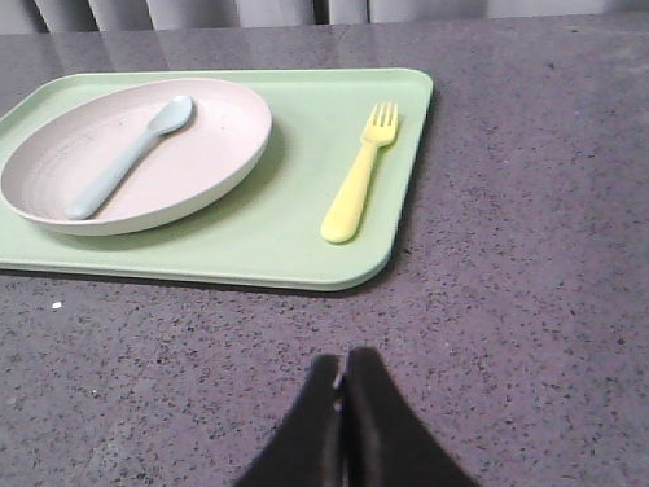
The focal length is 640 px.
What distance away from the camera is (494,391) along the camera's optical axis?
29.6 cm

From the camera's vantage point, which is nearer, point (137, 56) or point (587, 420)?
point (587, 420)

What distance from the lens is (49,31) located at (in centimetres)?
78.9

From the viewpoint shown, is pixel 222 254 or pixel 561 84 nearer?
pixel 222 254

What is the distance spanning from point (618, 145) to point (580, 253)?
4.57 inches

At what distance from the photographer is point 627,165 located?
0.410 meters

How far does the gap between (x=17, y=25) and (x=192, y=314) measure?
2.029 feet

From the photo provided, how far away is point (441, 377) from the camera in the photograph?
0.307m

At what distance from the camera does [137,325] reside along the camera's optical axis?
364 millimetres

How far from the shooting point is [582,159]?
42.2 centimetres

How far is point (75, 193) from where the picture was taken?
0.466 meters

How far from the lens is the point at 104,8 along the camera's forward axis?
759mm

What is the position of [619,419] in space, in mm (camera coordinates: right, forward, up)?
(128, 276, -76)

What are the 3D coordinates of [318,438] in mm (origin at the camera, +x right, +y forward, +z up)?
(-1, 84, -25)

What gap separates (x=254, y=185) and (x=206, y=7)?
376 mm

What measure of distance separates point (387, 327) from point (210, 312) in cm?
10.2

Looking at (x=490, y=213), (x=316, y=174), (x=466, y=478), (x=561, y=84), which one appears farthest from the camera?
(x=561, y=84)

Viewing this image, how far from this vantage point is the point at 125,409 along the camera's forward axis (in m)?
0.321

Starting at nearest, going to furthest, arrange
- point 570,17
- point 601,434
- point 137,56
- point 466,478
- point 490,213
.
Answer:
point 466,478 < point 601,434 < point 490,213 < point 570,17 < point 137,56

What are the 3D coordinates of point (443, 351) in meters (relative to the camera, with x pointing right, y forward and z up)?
(0.059, 0.318, -0.054)

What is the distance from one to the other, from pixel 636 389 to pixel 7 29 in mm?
822

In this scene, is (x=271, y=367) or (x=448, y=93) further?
(x=448, y=93)

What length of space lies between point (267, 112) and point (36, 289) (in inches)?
7.85
